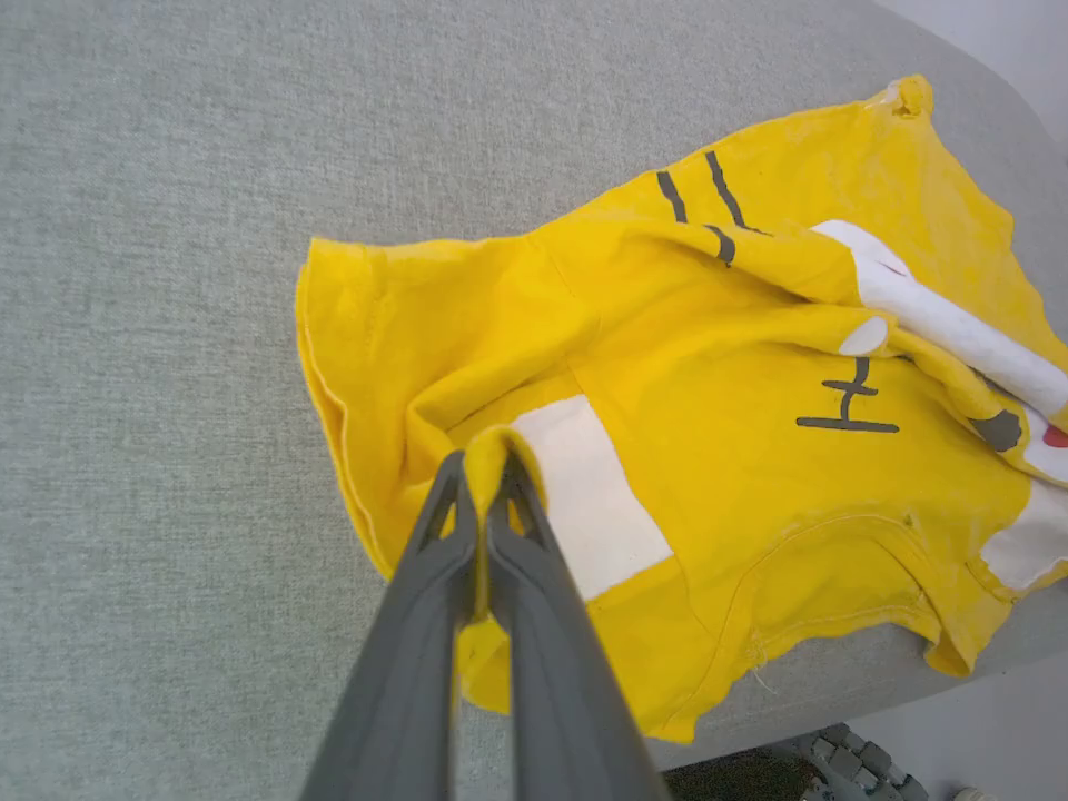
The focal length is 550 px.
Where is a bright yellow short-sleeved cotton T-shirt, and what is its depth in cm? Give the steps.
Position in the image: (739, 368)
Endpoints: (674, 164), (805, 640)
Size in the image = sqrt((805 - 674)^2 + (640 - 164)^2) = 494 px
Actual size: about 19.6 cm
Depth = focal length * actual size / size in the image = 550 * 19.6 / 494 = 21.8 cm
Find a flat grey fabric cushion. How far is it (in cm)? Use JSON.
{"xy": [72, 335], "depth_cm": 13.6}
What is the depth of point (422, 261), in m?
0.15
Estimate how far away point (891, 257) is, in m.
0.24
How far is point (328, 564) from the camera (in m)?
0.15
